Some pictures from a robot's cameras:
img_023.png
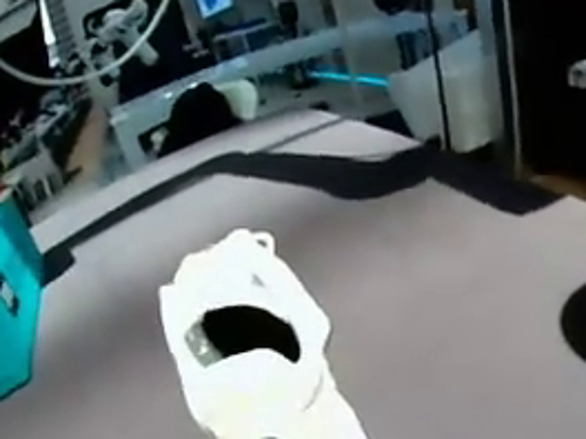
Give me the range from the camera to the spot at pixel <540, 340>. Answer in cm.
around 30.7 centimetres

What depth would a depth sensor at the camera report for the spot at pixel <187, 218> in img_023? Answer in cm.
around 72.3 centimetres

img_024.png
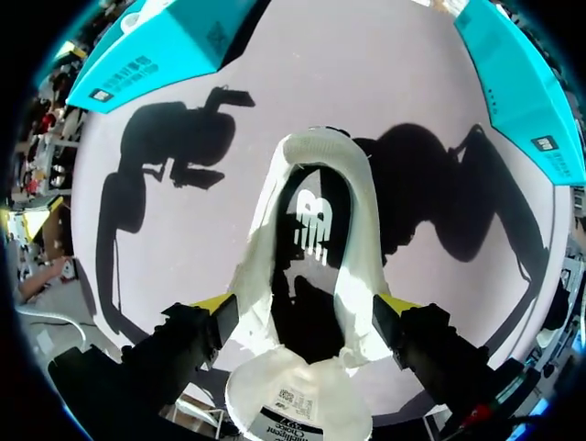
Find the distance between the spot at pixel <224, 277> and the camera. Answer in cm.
around 21.0 centimetres

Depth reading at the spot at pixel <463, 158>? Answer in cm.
around 17.4 centimetres

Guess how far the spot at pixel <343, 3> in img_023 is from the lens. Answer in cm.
around 470.0 centimetres

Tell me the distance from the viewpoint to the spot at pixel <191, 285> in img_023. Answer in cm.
around 29.0 centimetres

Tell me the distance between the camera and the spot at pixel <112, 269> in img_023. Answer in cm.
around 65.1 centimetres

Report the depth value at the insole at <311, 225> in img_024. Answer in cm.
around 15.6 centimetres

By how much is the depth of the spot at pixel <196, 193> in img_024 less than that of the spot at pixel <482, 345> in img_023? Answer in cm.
12.2 centimetres

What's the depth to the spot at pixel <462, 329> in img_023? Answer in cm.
around 34.4 centimetres

